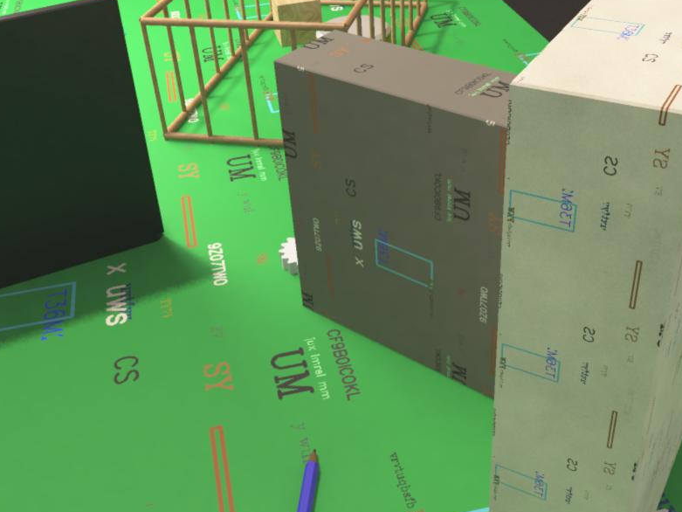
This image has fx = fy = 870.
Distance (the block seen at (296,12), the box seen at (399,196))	57 cm
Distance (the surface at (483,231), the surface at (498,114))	7 cm
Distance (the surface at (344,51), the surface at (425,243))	13 cm
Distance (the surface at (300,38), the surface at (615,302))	81 cm
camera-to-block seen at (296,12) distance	102 cm
